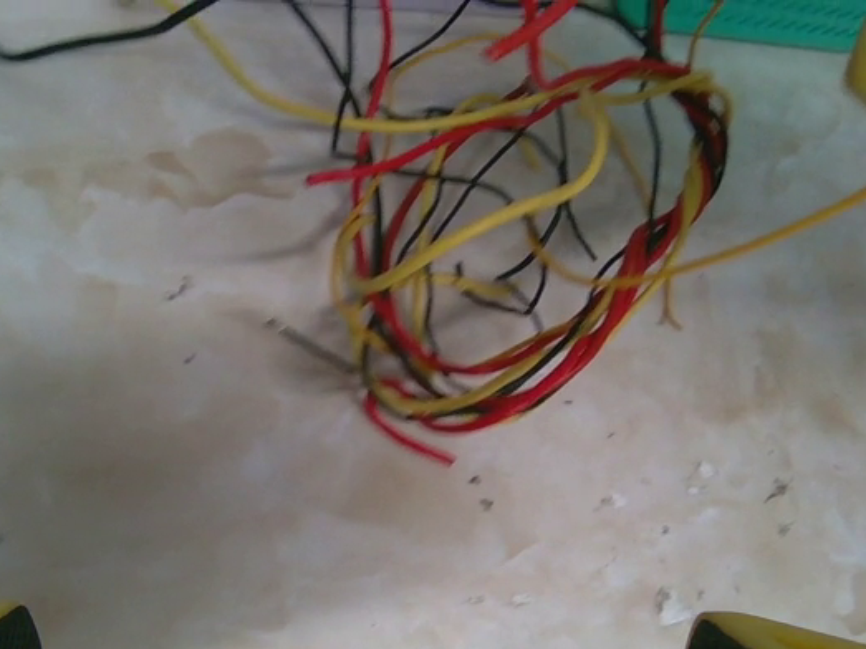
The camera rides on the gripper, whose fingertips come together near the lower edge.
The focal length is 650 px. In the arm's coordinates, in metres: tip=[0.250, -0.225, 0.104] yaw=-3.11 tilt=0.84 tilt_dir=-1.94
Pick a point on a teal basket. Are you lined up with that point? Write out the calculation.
Teal basket: at (832, 32)
Spot straight below the gripper: (226, 622)
Gap right in the image ≈ 0.291 m
Gap up in the image ≈ 0.289 m
Image right, in the arm's axes = (cos(yaw), sin(yaw)) = (cos(-3.11), sin(-3.11)) = (-1.000, -0.032)
Image up, in the arm's axes = (-sin(yaw), cos(yaw)) = (0.032, -1.000)
Move = gap right × image right + gap up × image up = 0.291 × (-1.000, -0.032) + 0.289 × (0.032, -1.000) = (-0.282, -0.298) m
Goal = tip + move = (0.250, -0.225) + (-0.282, -0.298) = (-0.032, -0.523) m
Length of the move = √((-0.282)² + (-0.298)²) = 0.410 m
Lined up (within 0.02 m)? 0.410 ≥ 0.02, so no
